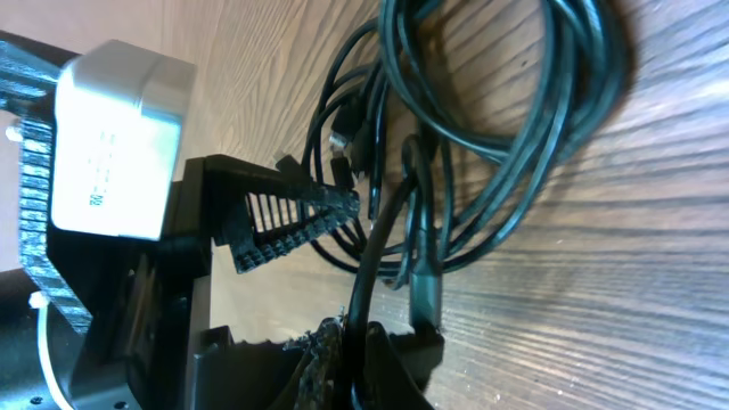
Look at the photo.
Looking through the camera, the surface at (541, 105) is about 12.1cm away.
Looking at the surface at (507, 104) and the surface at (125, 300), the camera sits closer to the surface at (125, 300).
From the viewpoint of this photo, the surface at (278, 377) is 8.9cm away.
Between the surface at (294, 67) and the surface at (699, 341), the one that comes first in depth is the surface at (699, 341).
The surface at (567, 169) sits 13.0cm from the camera.
